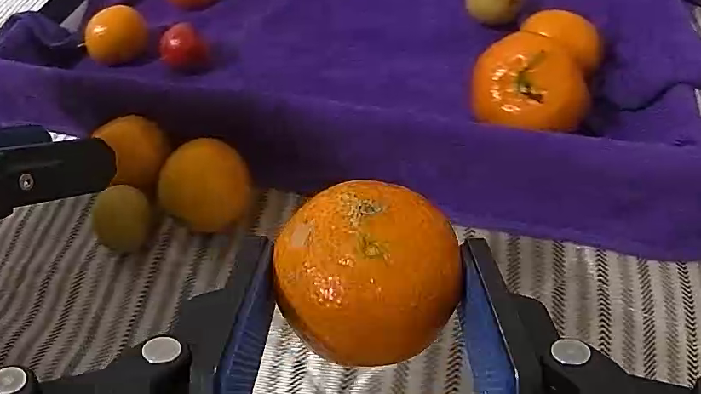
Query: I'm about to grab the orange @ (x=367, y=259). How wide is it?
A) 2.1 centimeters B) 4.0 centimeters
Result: B) 4.0 centimeters
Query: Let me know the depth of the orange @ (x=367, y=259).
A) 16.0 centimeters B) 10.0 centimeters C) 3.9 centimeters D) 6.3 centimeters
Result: B) 10.0 centimeters
